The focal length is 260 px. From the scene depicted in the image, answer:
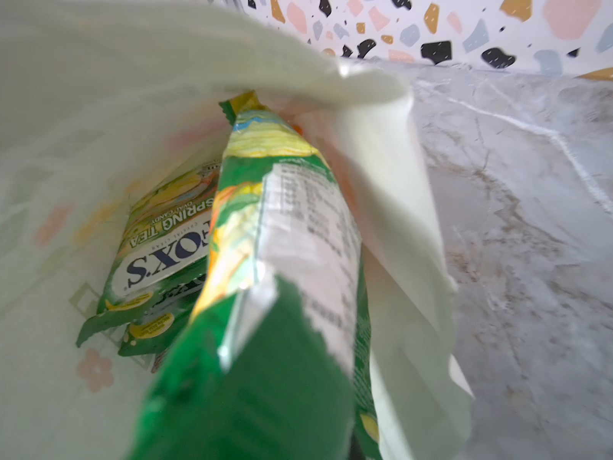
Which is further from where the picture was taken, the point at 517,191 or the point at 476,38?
the point at 476,38

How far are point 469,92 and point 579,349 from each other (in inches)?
13.35

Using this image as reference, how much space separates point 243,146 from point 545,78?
47.4 centimetres

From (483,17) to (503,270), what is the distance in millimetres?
381

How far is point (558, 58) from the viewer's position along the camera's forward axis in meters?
0.35

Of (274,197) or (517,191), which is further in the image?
(517,191)

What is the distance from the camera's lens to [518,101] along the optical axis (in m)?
0.34

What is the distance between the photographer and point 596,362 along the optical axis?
179 mm

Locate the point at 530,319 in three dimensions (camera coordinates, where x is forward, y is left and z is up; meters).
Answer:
(0.205, -0.186, -0.070)

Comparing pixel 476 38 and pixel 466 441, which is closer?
pixel 466 441

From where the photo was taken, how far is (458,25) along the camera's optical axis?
1.336 ft

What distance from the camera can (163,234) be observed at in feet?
0.63

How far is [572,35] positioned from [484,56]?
0.11 metres

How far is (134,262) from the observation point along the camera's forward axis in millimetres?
190

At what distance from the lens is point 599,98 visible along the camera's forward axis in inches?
11.81

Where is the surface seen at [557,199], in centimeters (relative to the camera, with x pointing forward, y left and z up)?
(25.0, -25.6, 2.9)

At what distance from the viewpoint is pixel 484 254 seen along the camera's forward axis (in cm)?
24.4
